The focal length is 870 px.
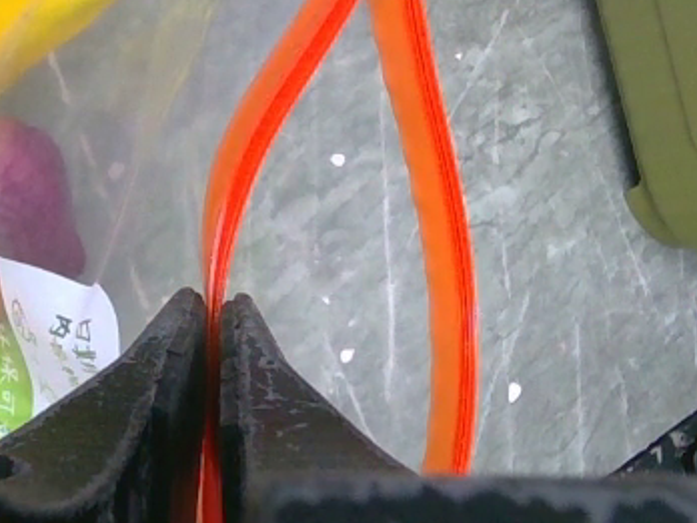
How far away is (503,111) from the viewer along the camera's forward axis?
482 millimetres

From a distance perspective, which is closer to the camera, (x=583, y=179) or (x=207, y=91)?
(x=207, y=91)

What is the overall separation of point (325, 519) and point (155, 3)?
0.373m

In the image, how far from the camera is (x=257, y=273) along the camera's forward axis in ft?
1.308

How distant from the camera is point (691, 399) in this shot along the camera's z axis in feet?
1.821

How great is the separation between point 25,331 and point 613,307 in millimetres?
365

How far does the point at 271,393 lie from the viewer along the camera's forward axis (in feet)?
0.322

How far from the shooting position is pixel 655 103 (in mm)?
485

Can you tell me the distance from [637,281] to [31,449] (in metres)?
0.495

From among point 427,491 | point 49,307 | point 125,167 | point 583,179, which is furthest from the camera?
point 583,179

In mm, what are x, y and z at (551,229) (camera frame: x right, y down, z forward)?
(111, -19, 498)

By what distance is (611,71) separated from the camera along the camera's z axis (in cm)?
52.8

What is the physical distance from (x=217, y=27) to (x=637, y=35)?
235 millimetres

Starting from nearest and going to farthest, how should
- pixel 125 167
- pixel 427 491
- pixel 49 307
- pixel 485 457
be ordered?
pixel 427 491 → pixel 49 307 → pixel 125 167 → pixel 485 457

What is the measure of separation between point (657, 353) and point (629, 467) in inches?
2.73

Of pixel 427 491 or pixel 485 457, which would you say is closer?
pixel 427 491

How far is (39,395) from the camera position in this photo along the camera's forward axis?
25.4 centimetres

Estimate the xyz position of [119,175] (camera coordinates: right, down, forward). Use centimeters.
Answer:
(-10.0, -3.7, 36.5)

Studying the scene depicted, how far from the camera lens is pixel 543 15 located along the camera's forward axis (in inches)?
19.72

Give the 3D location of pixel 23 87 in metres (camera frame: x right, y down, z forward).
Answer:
(-0.135, -0.072, 0.342)

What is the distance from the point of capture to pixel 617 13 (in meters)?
0.489

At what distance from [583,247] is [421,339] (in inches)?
4.91

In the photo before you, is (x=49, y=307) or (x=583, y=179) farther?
(x=583, y=179)
